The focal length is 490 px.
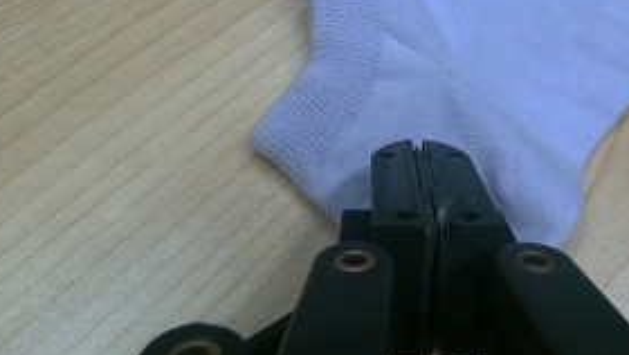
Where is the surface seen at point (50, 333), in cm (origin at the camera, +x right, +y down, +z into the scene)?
(-5.3, 3.1, 10.5)

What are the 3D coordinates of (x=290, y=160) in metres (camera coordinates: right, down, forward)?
(-0.005, -0.004, 0.105)

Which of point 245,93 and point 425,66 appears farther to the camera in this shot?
point 245,93

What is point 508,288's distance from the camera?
6.4 centimetres

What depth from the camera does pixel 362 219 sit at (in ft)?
0.28

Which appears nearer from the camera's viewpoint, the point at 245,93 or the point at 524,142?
the point at 524,142

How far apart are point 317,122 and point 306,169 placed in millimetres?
10

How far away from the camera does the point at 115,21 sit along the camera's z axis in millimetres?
140

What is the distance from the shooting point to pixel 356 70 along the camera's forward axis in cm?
10.7

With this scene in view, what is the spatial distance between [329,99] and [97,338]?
2.67 inches

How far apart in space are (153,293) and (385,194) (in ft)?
0.18

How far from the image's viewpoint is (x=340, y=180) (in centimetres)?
9.9

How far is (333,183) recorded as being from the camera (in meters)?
0.10

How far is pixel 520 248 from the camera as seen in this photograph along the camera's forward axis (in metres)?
0.07

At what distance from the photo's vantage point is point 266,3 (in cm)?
14.2

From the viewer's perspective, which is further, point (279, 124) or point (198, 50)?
point (198, 50)

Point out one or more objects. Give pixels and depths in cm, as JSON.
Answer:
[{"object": "sock", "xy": [522, 43], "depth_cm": 12.8}]

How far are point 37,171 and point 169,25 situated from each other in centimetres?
5.1
